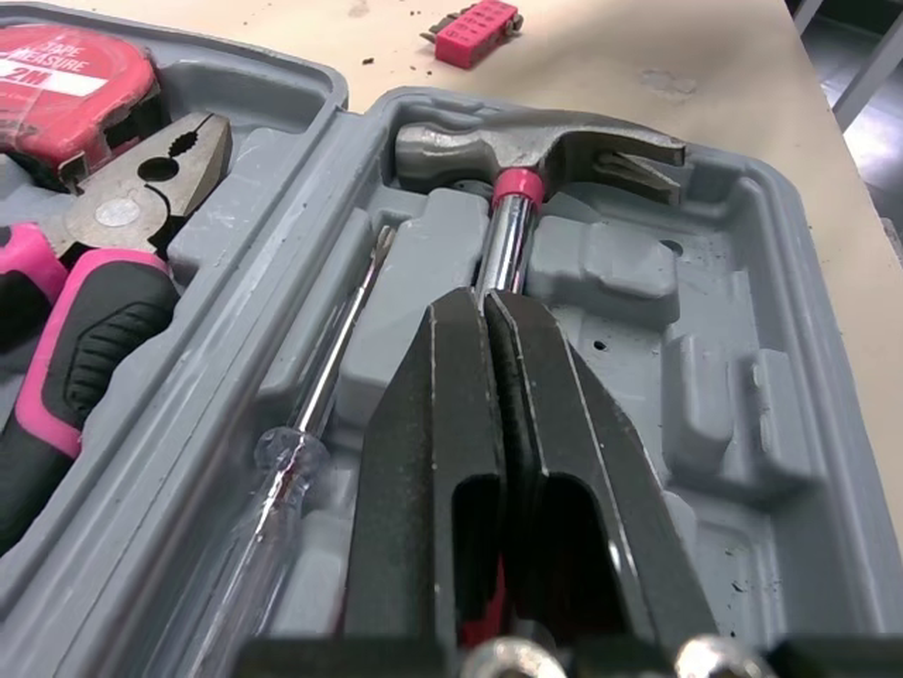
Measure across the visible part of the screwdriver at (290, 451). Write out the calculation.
Physical span ≈ 1.3 cm
Edges: (258, 440), (324, 464)
Span in the image = sqrt((324 - 258)^2 + (464 - 440)^2) = 70 px
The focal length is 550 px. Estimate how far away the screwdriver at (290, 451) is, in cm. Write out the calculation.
Depth = focal length * physical span / span in the image = 550 * 1.3 / 70 = 10.2 cm
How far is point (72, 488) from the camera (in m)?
0.084
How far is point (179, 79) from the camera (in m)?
0.167
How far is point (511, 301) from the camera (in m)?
0.101
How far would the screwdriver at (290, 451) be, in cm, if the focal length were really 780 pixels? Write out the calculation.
Depth = focal length * physical span / span in the image = 780 * 1.3 / 70 = 14.5 cm
